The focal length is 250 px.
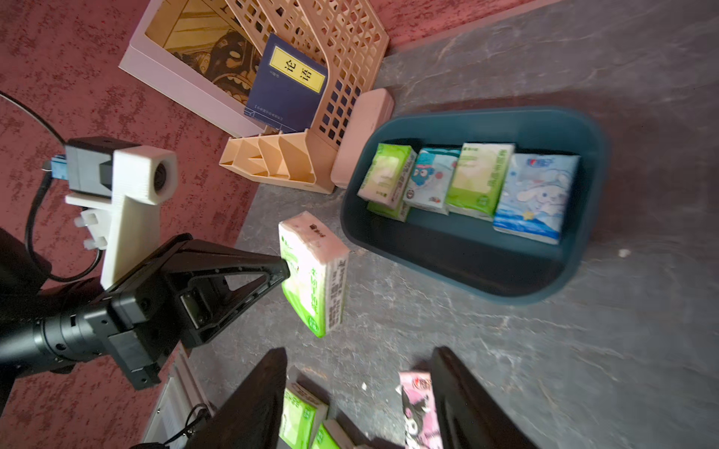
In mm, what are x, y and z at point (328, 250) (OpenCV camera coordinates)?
(-17, 19, 164)

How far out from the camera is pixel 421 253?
312 mm

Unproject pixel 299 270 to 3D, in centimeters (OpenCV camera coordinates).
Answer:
(-4.0, 3.4, 18.2)

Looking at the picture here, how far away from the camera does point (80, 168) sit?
14.8 cm

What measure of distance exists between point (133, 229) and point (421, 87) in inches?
15.87

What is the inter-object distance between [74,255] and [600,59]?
850mm

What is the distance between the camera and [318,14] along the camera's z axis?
0.380 m

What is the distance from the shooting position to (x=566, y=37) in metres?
0.288

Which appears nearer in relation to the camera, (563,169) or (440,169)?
(563,169)

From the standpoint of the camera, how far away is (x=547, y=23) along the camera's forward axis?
0.307m

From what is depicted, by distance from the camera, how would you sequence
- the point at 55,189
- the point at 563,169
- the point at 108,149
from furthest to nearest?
1. the point at 55,189
2. the point at 563,169
3. the point at 108,149

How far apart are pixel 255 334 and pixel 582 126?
529mm

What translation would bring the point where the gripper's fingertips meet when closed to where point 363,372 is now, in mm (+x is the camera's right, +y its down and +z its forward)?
(11, 127, 219)

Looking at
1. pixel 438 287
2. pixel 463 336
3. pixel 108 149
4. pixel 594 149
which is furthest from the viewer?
pixel 438 287

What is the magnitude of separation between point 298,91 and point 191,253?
351mm

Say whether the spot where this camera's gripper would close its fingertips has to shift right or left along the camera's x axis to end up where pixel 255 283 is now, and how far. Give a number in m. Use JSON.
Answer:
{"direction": "left", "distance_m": 0.082}

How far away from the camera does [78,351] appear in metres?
0.175

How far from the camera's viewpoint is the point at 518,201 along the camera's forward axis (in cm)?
23.7

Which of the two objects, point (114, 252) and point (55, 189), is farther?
point (55, 189)

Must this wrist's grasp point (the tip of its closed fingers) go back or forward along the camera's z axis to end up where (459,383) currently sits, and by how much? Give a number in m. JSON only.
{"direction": "back", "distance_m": 0.019}

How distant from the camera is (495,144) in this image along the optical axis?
10.54 inches

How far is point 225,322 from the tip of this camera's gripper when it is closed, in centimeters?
14.4

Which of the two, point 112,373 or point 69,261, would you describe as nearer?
point 69,261

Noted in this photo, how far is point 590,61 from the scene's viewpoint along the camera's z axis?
26.6 centimetres

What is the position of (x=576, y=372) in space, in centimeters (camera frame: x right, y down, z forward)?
(17.9, 11.5, 20.2)

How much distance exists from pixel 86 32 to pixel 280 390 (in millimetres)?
685

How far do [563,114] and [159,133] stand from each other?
687 mm
